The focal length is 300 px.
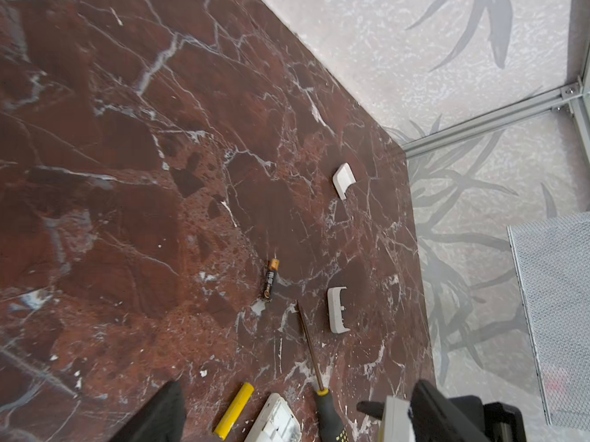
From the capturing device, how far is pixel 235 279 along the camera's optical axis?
0.915 feet

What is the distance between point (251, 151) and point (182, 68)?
9.7 centimetres

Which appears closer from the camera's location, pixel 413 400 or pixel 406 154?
pixel 413 400

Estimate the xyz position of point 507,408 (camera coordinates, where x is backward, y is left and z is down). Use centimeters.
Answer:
(-19.4, -14.4, 11.9)

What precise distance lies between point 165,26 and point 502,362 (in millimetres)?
828

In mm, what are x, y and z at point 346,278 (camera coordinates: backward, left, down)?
(-439, -77, 81)

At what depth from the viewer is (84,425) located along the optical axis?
172 millimetres

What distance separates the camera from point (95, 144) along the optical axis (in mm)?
208

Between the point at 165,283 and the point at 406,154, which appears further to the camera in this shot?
the point at 406,154

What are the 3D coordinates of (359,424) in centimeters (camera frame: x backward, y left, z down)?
(-39.7, -8.8, 26.0)

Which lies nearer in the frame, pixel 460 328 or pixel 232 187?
pixel 232 187

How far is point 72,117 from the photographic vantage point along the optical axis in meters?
0.200

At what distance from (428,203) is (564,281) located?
0.323m

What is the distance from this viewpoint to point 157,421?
77 mm

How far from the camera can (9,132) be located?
0.173m

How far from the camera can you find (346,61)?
55.9 cm

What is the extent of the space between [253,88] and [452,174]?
62.9cm

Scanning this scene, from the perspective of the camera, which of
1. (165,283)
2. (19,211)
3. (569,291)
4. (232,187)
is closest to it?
(19,211)

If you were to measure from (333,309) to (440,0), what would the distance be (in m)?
0.465

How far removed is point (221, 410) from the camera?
0.791 feet

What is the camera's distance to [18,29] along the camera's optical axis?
18.6 cm

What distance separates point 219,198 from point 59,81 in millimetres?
135

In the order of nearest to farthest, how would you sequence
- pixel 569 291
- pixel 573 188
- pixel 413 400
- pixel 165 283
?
pixel 413 400
pixel 165 283
pixel 569 291
pixel 573 188
